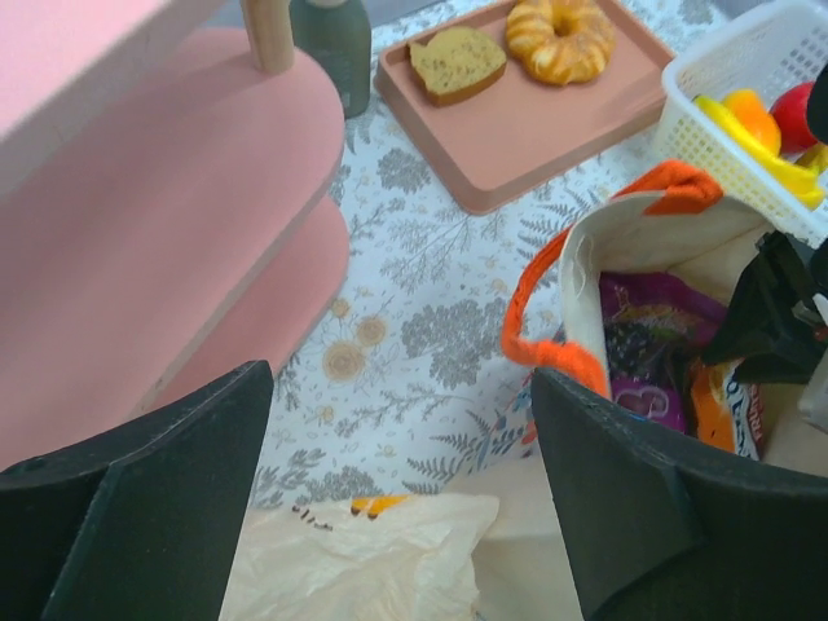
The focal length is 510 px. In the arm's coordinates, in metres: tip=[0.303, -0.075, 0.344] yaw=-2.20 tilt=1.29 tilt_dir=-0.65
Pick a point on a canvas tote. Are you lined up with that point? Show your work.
Canvas tote: at (647, 241)
Going straight down, the gripper lands at: (371, 482)
Gap right in the image ≈ 0.181 m
Gap up in the image ≈ 0.145 m
Image right, in the arm's axes = (cos(yaw), sin(yaw)) = (cos(-2.20), sin(-2.20)) = (-0.589, -0.808)
Image up, in the arm's axes = (-sin(yaw), cos(yaw)) = (0.808, -0.589)
Move = gap right * image right + gap up * image up = 0.181 * (-0.589, -0.808) + 0.145 * (0.808, -0.589) = (0.011, -0.232) m
Goal = tip + move = (0.303, -0.075) + (0.011, -0.232) = (0.314, -0.307) m
Distance to move = sqrt(0.011^2 + (-0.232)^2) = 0.232 m
Lined up (within 0.02 m)? 0.232 >= 0.02, so no
